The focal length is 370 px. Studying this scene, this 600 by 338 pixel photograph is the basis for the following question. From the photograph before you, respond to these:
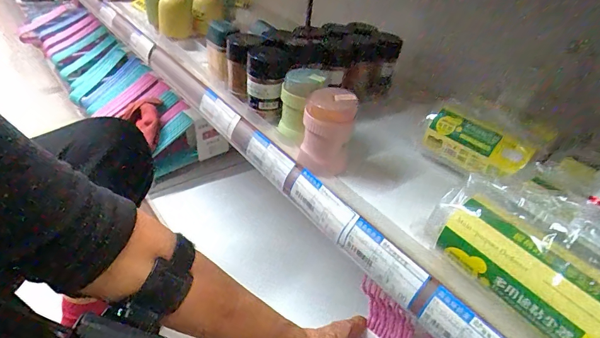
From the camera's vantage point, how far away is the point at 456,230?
0.288 meters

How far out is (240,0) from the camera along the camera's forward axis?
938 millimetres

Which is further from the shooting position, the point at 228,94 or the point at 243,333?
the point at 228,94

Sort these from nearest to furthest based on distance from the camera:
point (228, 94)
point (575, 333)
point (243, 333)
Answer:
point (575, 333) → point (243, 333) → point (228, 94)

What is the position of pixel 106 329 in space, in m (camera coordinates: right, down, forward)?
(-0.151, 0.125, 0.290)

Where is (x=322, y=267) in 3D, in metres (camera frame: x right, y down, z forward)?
(0.043, 0.188, 0.711)

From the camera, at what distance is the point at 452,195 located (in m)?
0.297

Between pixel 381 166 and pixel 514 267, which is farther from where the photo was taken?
pixel 381 166

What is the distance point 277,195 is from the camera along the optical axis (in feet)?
2.564

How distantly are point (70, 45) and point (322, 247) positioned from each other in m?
1.154

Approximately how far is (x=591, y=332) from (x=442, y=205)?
118 mm

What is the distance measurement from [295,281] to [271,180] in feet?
1.160

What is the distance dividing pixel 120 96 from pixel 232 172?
464 mm

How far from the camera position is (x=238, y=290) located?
35.9 cm

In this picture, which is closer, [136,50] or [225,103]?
[225,103]

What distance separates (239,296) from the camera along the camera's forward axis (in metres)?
0.357

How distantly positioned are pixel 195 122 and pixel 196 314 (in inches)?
22.90

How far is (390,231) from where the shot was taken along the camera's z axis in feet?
1.089

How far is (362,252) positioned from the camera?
1.136ft

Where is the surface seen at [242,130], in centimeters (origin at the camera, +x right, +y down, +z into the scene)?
(-7.5, -4.9, 48.1)

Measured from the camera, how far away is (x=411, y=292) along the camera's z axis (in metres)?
0.312

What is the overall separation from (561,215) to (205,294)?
28.9 centimetres

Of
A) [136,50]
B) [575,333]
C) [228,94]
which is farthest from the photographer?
[136,50]
